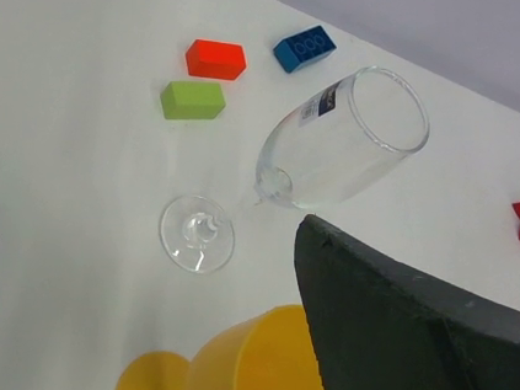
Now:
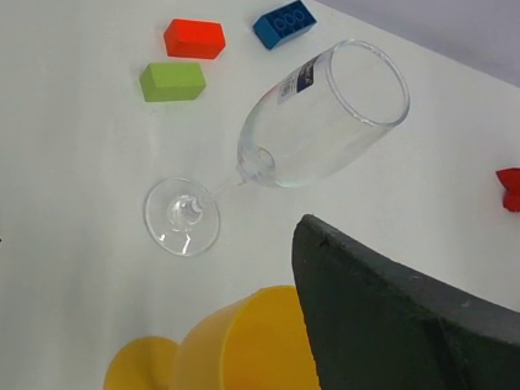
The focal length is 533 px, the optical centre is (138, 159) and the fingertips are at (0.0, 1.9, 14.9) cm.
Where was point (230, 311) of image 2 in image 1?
[244, 328]
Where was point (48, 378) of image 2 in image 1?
[57, 388]
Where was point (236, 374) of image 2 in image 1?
out of view
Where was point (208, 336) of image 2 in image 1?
[221, 351]
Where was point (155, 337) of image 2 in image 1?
[166, 352]
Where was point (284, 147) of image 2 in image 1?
[303, 168]
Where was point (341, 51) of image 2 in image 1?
[363, 77]
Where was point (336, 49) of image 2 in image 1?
[358, 76]
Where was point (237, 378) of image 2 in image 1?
out of view
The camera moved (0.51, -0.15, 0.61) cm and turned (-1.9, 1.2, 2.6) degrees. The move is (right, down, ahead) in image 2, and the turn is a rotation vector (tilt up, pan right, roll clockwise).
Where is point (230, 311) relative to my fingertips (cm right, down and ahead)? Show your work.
Same point in image 1: (244, 328)
Lens distortion: small
Corrected for the turn = (244, 328) rotated by (1.9, -1.2, -2.6) degrees = (239, 303)
Parallax in x = 239 - 230 = 9 px, too small to triangulate
Depth ≈ 24.2 cm
Right of the camera = (x - centre x) × depth / focal length = (230 - 138) × 24.2 / 533 = 4.2 cm
Down from the camera = (y - centre y) × depth / focal length = (311 - 159) × 24.2 / 533 = 6.9 cm
From the fingertips = (right, down, depth) - fingertips = (4.2, 6.9, 24.2) - (0.0, 1.9, 14.9) = (4.2, 5.0, 9.3) cm
If I closed now, would that point be between the fingertips? no
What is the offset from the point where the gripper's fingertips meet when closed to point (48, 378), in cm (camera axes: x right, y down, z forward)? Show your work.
Same point in image 1: (57, 388)
Lens distortion: small, but there's too little parallax to triangulate reliably
Depth ≈ 35.0 cm
Right of the camera = (x - centre x) × depth / focal length = (48 - 138) × 35.0 / 533 = -5.9 cm
Down from the camera = (y - centre y) × depth / focal length = (378 - 159) × 35.0 / 533 = 14.4 cm
From the fingertips = (right, down, depth) - fingertips = (-5.9, 14.4, 35.0) - (0.0, 1.9, 14.9) = (-5.9, 12.5, 20.1) cm
If I closed now, would that point be between the fingertips? no
